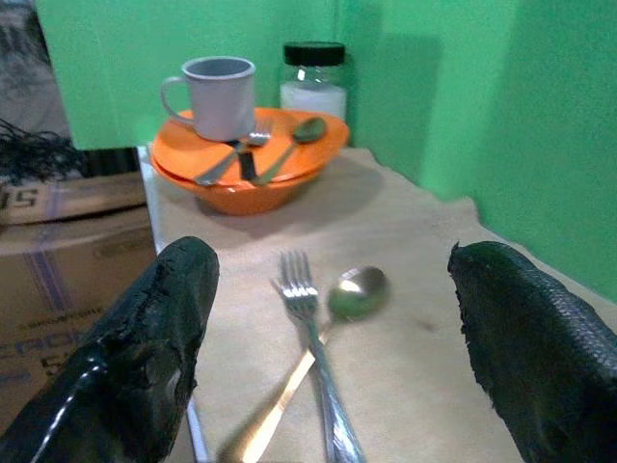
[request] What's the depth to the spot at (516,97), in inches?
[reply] Approx. 13.9 inches.
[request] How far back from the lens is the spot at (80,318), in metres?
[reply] Approx. 0.748 metres.
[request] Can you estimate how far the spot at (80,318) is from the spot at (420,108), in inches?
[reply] Approx. 28.2 inches.
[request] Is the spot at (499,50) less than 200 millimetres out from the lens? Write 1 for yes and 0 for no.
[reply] 0
